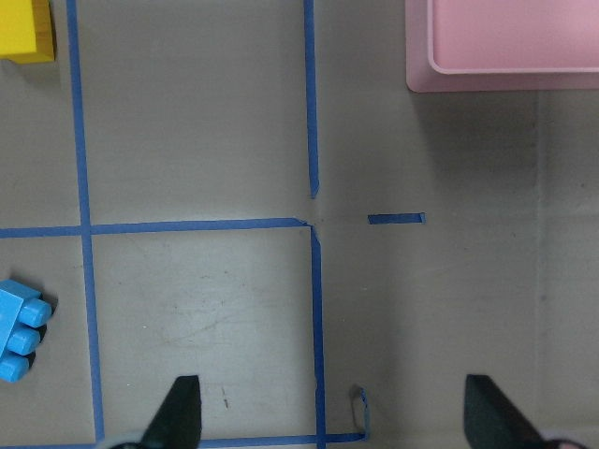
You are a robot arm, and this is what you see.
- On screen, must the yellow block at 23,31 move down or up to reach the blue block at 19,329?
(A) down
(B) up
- (A)
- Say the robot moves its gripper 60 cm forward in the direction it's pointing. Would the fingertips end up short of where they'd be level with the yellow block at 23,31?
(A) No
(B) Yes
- (A)
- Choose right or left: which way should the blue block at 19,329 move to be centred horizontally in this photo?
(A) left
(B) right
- (B)
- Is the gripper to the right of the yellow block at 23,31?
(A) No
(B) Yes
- (B)
